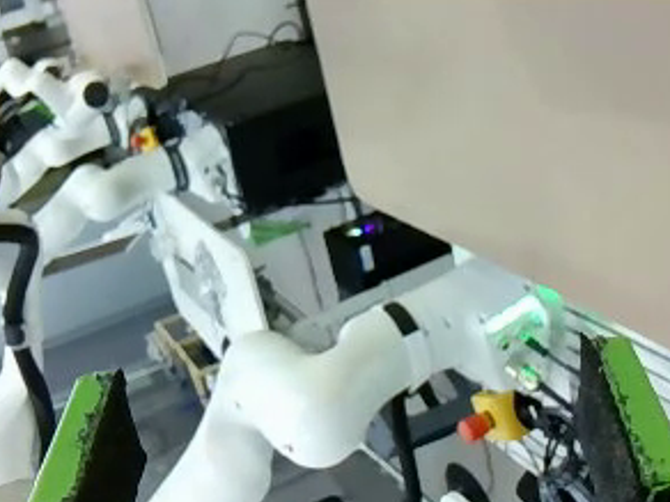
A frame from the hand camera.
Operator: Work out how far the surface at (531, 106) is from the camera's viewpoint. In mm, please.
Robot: 701 mm
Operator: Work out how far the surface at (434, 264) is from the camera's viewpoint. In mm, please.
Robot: 2263 mm
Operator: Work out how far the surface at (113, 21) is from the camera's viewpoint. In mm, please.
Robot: 2022 mm
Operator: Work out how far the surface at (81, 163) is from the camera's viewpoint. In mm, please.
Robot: 2120 mm
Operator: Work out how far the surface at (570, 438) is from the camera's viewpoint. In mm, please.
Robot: 1057 mm
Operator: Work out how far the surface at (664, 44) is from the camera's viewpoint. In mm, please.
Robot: 535 mm
